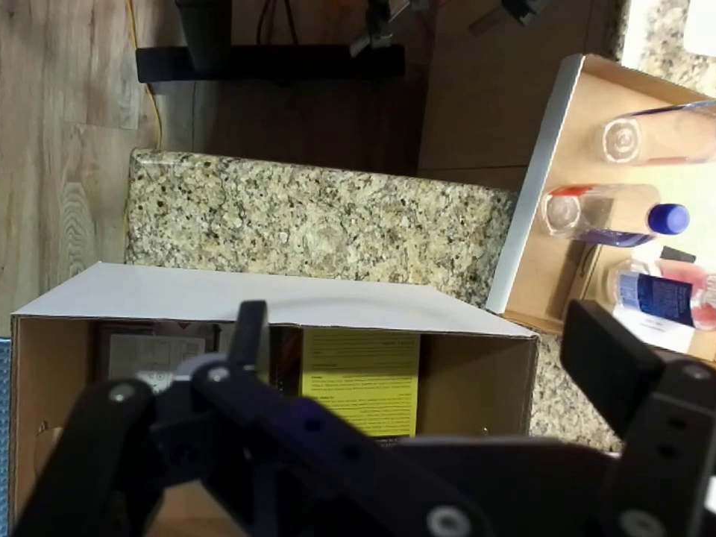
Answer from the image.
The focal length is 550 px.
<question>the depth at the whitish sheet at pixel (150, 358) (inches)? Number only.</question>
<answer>23.2</answer>
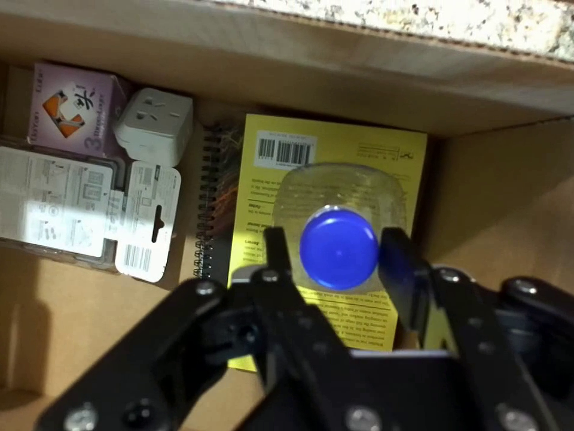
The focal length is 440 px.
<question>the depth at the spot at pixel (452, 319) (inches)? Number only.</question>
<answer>4.0</answer>
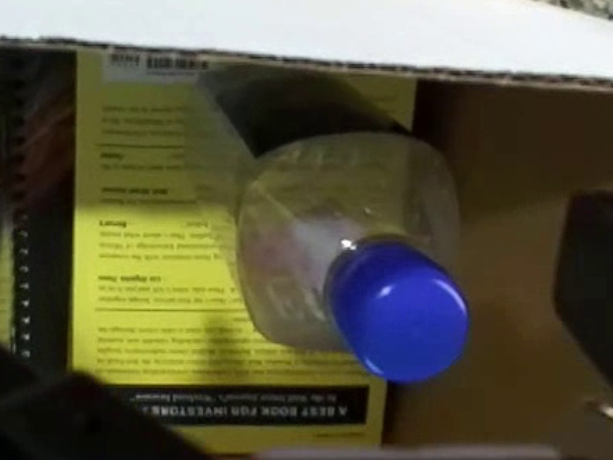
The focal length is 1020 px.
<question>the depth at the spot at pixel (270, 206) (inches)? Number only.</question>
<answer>11.5</answer>
